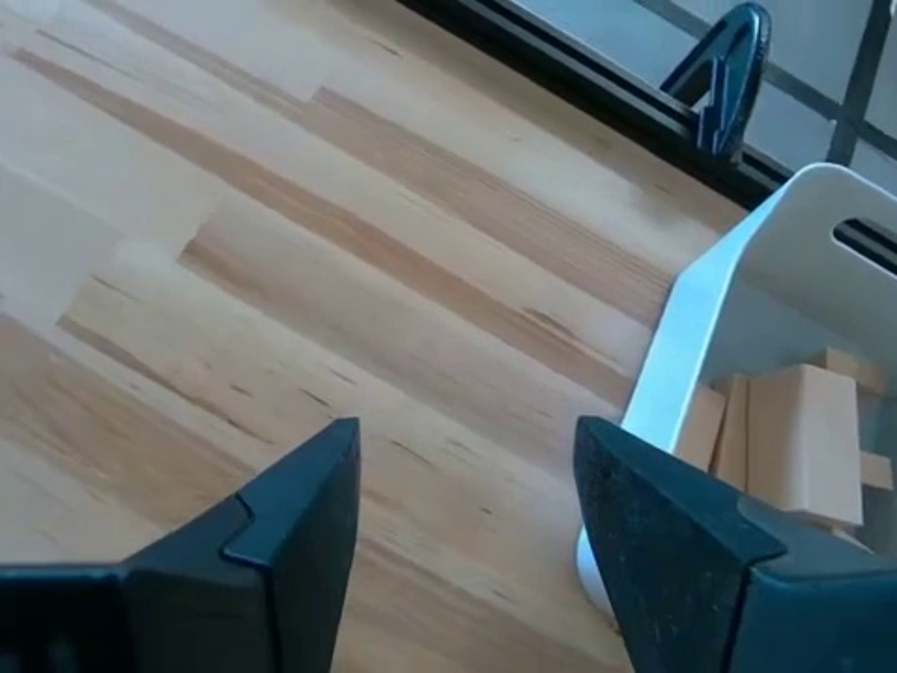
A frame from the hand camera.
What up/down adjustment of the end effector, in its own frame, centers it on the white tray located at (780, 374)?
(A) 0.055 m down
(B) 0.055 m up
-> A
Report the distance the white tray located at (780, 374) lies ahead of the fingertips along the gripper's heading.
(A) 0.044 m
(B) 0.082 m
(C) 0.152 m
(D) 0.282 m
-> C
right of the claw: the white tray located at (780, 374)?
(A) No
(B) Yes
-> B
